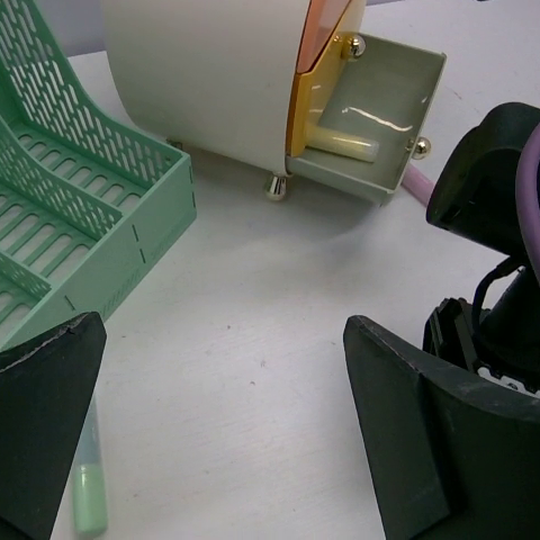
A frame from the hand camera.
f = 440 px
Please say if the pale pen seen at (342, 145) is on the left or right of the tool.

right

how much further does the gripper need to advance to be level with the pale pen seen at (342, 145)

roughly 315 mm

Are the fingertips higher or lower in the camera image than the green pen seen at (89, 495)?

higher

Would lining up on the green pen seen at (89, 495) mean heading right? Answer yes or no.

no

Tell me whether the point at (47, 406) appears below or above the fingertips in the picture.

below

